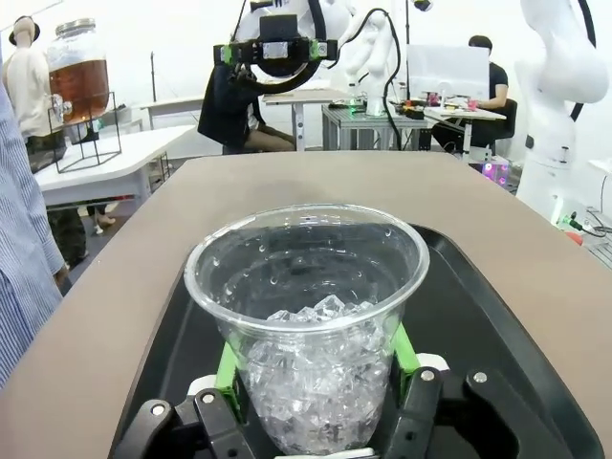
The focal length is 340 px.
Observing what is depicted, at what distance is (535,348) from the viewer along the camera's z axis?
203 millimetres

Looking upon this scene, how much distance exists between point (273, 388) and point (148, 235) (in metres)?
0.340

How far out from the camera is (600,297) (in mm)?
264

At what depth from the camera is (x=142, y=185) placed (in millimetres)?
784

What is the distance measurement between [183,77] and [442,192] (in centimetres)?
386.3

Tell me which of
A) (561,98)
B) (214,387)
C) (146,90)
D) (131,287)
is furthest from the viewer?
(146,90)

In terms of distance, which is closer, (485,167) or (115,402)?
(115,402)

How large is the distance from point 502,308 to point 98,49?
913mm

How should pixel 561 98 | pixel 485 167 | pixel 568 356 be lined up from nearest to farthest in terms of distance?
pixel 568 356
pixel 561 98
pixel 485 167

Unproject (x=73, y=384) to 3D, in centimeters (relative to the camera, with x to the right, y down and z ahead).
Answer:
(-17.1, 9.7, 18.9)

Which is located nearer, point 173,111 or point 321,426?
point 321,426

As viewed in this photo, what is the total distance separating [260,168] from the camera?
0.610 metres

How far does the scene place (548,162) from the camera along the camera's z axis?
564 mm

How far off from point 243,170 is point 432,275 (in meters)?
0.416

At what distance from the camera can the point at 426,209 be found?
442 mm

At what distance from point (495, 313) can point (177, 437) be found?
0.245 meters

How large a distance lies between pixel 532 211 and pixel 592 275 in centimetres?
17.7

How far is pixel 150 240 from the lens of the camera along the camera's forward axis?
377mm

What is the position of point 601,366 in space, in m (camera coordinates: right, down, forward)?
(0.227, 0.093, 0.192)

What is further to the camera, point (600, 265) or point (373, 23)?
point (373, 23)

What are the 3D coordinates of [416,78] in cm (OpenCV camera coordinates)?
(74.2, -123.1, 222.2)

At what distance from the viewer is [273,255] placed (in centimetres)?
15.5

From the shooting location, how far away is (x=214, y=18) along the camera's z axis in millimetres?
3144
